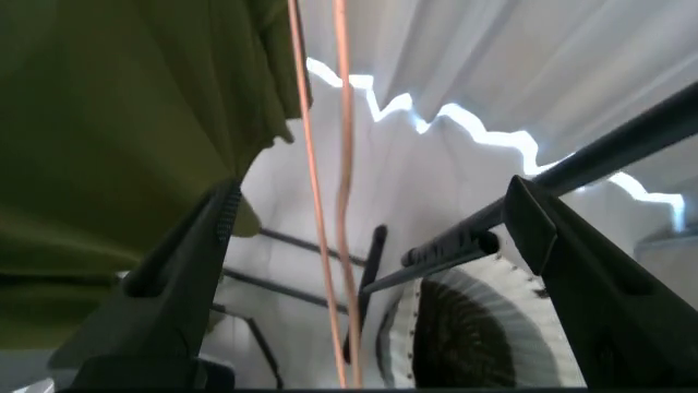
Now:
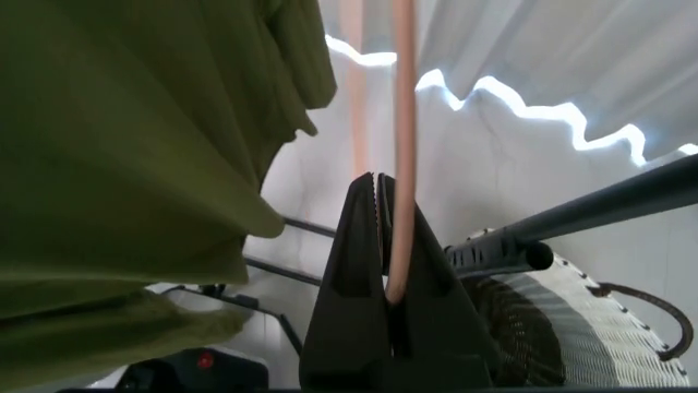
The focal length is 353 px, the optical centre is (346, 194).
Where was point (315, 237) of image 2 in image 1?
[284, 247]
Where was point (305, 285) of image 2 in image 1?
[272, 293]
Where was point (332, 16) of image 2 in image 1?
[313, 39]
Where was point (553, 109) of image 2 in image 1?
[509, 136]
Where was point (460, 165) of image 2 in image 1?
[425, 183]
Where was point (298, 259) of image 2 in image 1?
[267, 267]
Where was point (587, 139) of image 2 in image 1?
[538, 164]
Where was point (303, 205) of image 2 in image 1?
[274, 216]
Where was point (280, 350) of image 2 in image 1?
[248, 353]
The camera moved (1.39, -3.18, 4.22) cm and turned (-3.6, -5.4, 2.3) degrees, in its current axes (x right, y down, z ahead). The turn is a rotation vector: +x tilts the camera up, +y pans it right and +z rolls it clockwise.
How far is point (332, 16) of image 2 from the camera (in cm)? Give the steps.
In image 1: (313, 39)
Lens distortion: small
Without the rotation = (313, 39) rotated by (3.6, 5.4, -2.3) degrees = (339, 13)
Shift in x = 339 − 332 = 7 px, too small to triangulate
Depth ≈ 106.8 cm
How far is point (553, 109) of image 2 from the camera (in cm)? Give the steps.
In image 1: (509, 136)
Lens distortion: small
Without the rotation = (509, 136) rotated by (3.6, 5.4, -2.3) degrees = (551, 102)
Shift in y = 102 − 109 = -7 px, too small to triangulate
Depth ≈ 109.8 cm
